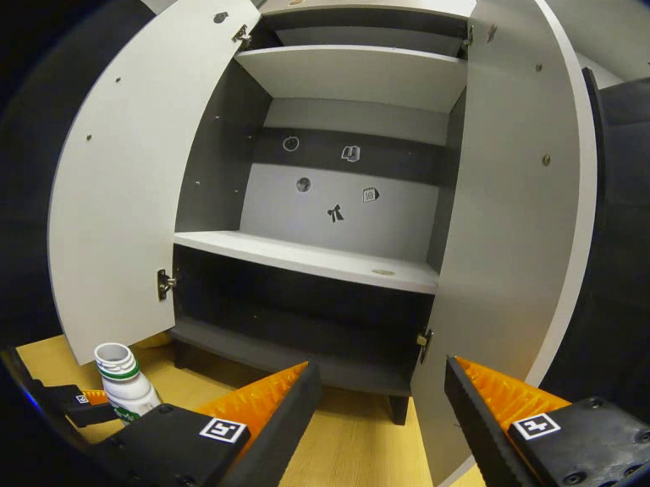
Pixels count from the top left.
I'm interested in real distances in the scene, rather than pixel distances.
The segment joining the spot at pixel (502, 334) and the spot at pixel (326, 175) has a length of 57 cm.
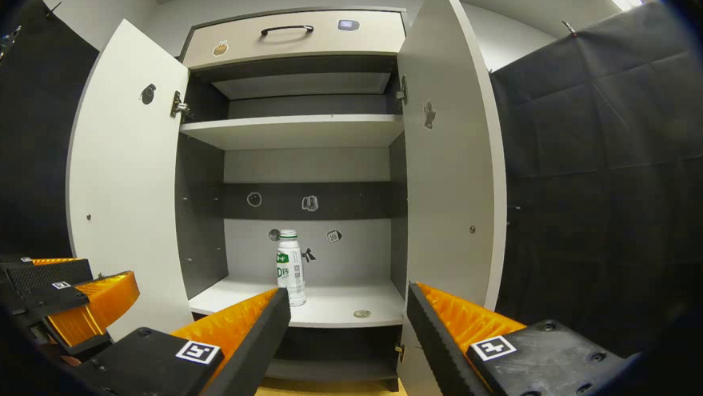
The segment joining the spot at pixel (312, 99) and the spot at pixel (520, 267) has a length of 118 cm.
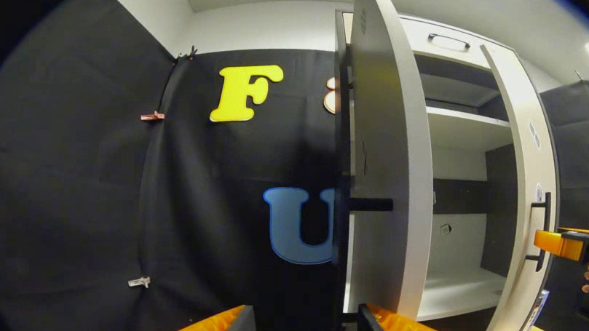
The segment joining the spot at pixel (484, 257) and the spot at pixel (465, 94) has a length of 61 cm.
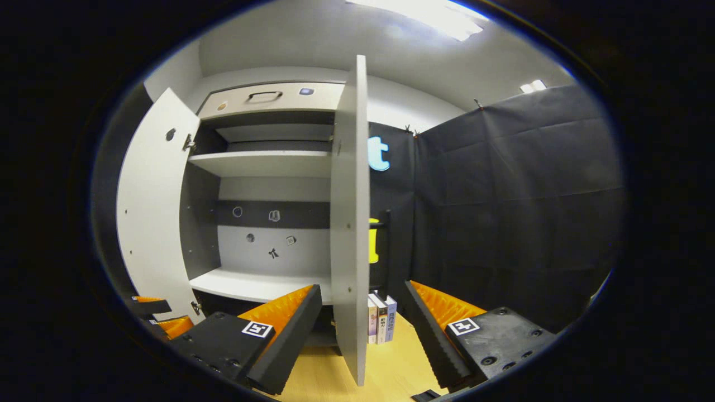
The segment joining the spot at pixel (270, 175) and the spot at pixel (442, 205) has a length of 97 cm.
